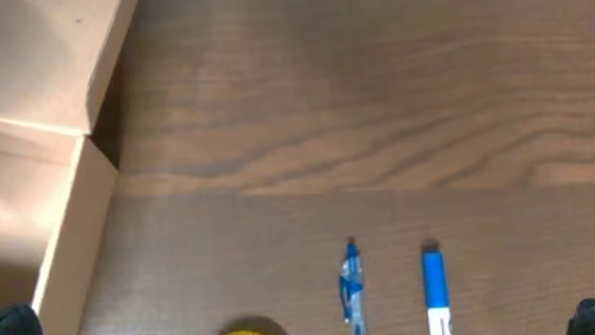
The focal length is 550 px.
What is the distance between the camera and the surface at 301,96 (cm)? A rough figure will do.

about 42 centimeters

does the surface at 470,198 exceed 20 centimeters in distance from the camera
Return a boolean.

true

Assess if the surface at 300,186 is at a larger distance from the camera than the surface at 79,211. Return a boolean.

true

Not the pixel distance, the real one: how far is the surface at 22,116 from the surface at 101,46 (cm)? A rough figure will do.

about 6 centimeters

